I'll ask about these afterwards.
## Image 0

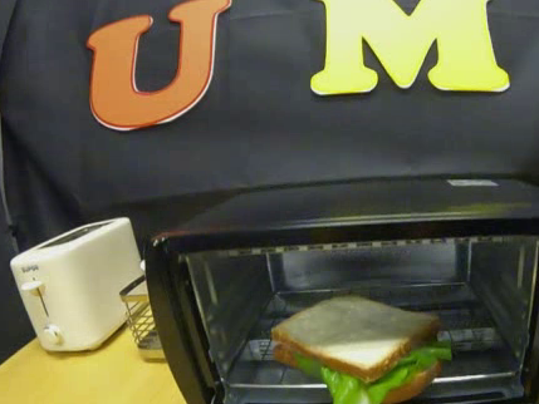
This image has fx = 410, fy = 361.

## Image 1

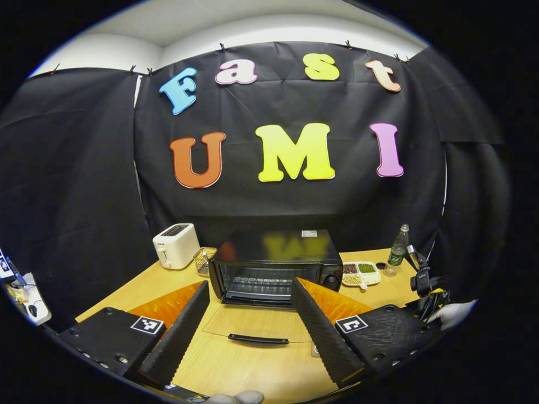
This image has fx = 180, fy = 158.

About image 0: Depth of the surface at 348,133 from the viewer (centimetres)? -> The distance between the lens and the surface at 348,133 is 62.3 cm.
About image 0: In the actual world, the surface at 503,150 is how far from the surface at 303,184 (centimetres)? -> The Euclidean distance from the surface at 503,150 to the surface at 303,184 measures 32.9 cm.
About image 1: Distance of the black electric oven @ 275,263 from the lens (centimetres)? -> The range from the camera to the black electric oven @ 275,263 is 36.0 cm.
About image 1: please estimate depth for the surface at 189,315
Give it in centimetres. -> The distance from the camera to the surface at 189,315 is 8.3 cm.
